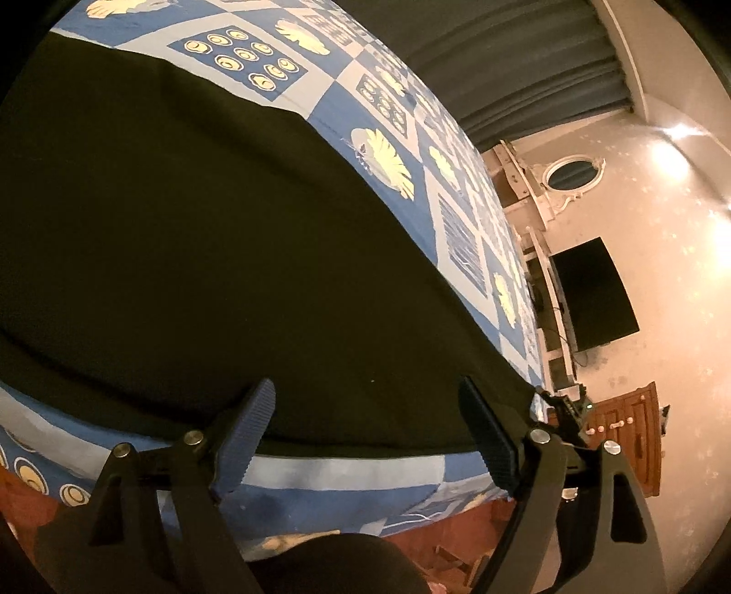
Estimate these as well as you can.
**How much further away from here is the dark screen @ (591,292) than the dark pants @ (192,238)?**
Around 1361 millimetres deeper.

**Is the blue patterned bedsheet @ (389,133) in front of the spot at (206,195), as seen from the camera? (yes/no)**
no

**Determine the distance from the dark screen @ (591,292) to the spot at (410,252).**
About 1940 millimetres apart.

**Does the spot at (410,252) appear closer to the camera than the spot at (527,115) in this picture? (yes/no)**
yes

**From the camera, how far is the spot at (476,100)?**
About 2182 millimetres from the camera.

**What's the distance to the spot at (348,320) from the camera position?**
Somewhere near 182 millimetres.

